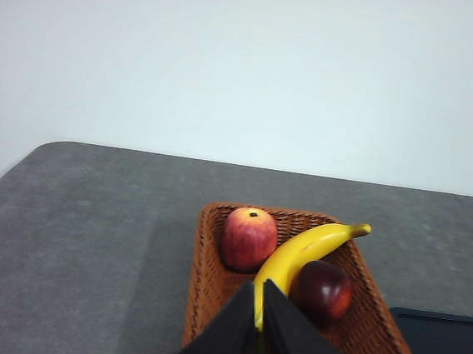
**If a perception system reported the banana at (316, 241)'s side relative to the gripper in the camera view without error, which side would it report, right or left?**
Right

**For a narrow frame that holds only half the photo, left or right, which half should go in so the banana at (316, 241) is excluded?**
Left

